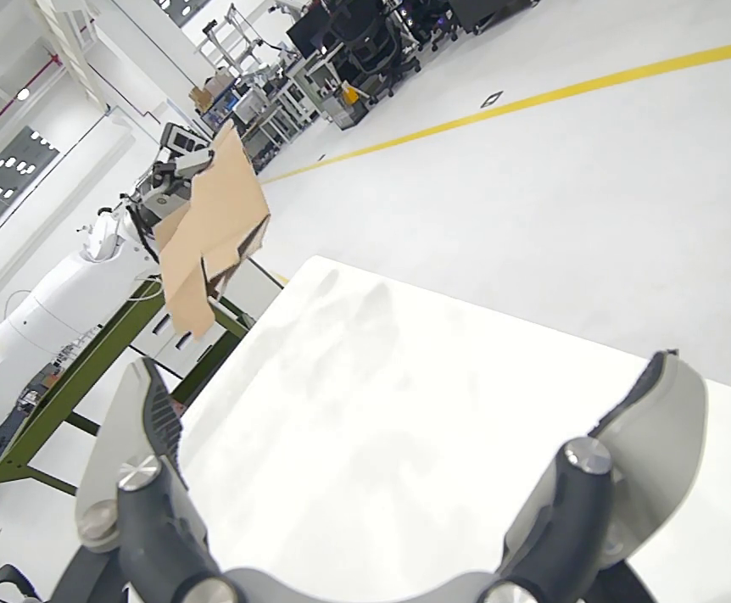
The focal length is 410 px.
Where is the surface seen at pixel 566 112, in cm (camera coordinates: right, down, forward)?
(88.7, -84.8, 174.2)

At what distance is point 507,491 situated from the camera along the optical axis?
0.883 ft

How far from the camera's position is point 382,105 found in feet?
12.445

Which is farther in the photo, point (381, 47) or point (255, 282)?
point (381, 47)

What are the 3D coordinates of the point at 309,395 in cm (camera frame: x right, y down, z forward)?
(-7.6, 12.1, 53.4)

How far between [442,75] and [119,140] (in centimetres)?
452.2

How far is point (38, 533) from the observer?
2.369m

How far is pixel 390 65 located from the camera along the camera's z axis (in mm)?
3561

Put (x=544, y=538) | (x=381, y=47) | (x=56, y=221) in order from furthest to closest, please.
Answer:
(x=56, y=221)
(x=381, y=47)
(x=544, y=538)

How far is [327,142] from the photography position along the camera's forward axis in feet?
13.914

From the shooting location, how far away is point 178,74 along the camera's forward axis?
4.728 meters

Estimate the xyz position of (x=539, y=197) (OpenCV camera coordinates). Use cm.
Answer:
(66.0, -40.8, 150.8)

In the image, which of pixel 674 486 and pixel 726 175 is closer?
pixel 674 486

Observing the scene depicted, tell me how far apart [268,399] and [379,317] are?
8.61 inches

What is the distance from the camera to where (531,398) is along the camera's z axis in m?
0.301

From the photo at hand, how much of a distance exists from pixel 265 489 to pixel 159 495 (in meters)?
0.452

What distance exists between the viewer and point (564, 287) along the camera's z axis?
1.162m

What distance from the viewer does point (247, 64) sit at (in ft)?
15.984

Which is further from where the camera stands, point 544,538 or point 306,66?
point 306,66

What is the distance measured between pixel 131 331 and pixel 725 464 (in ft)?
3.630

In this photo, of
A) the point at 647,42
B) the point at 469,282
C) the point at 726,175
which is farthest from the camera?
the point at 647,42

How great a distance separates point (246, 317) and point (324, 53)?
10.420ft

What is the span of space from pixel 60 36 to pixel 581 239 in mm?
6123
